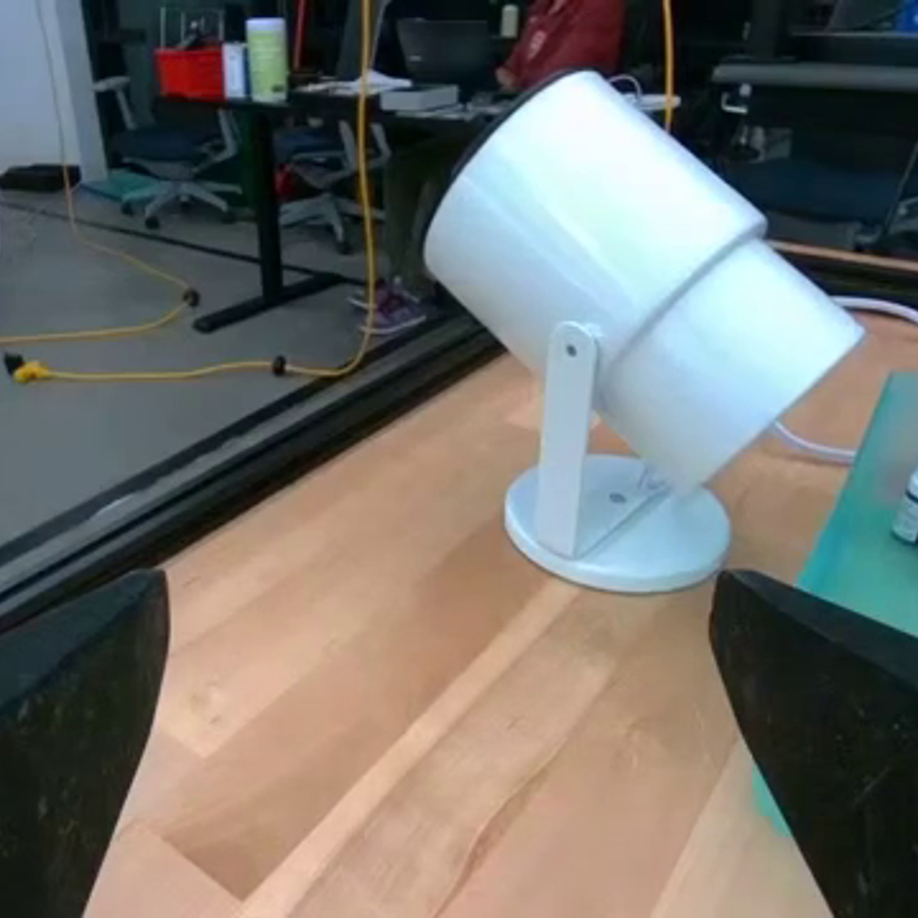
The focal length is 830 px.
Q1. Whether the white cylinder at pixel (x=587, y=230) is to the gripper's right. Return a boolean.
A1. True

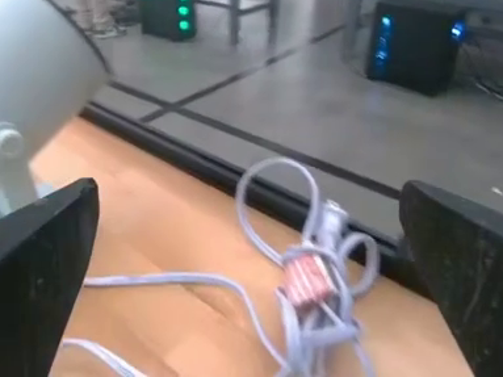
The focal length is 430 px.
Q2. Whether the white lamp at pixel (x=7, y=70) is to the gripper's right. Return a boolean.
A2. False

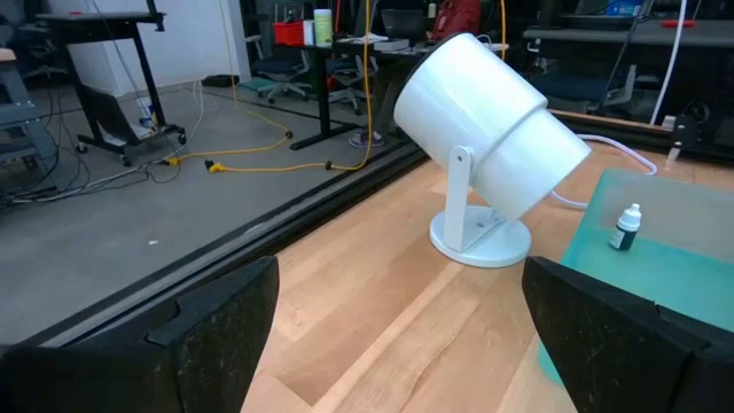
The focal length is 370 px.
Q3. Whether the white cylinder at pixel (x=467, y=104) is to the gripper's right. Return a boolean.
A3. True

